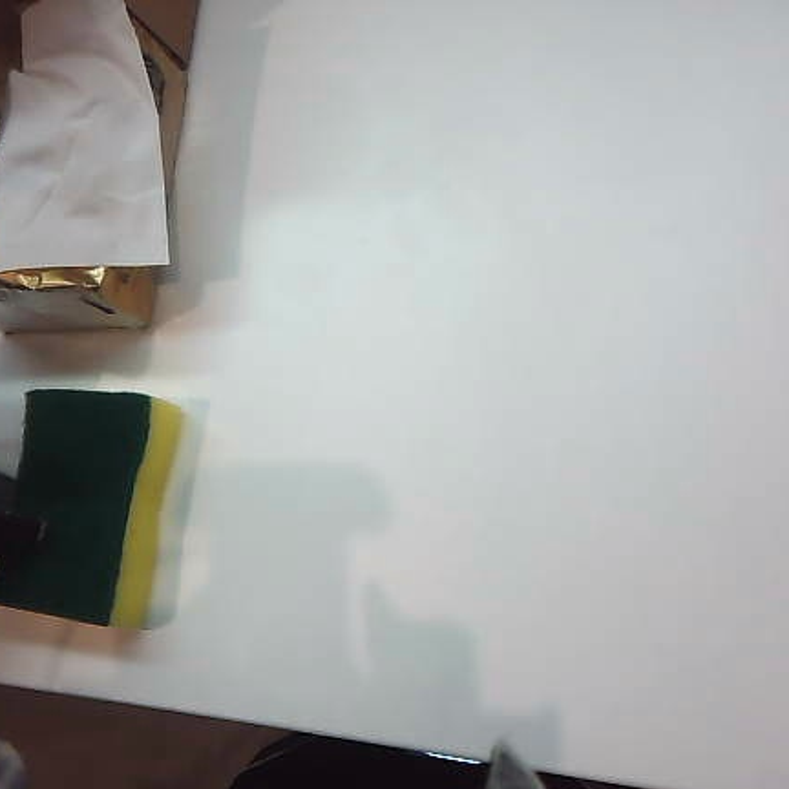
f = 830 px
[request] Suppose a toy car drives from the sponge near (97, 448) straight to the photo's right side. Does it have to cross the middle of the photo?
[reply] yes
[request] Laying a cloth over one half of the frame, right or left, which half leaves the part of the cardboard box near (61, 296) uncovered?
[reply] right
[request] To back off from the sponge near (97, 448), should the gripper head right or left in the camera's view?
[reply] right
